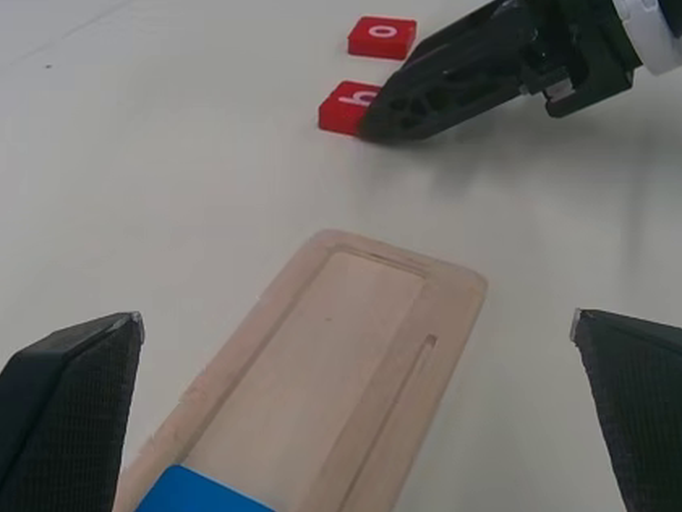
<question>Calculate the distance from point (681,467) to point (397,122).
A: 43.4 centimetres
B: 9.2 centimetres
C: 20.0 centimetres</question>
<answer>C</answer>
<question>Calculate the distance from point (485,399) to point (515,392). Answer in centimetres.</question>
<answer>0.9 centimetres</answer>
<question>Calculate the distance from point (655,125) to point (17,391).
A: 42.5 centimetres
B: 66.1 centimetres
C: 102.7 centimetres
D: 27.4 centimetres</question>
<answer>D</answer>
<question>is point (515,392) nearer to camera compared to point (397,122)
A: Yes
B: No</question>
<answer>A</answer>
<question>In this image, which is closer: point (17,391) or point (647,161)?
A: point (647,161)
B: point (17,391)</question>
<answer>B</answer>
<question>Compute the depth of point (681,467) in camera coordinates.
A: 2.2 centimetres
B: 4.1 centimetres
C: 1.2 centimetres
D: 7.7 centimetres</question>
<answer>D</answer>
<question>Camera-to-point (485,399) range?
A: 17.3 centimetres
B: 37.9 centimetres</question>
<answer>A</answer>
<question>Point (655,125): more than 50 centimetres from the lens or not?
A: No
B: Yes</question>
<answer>A</answer>
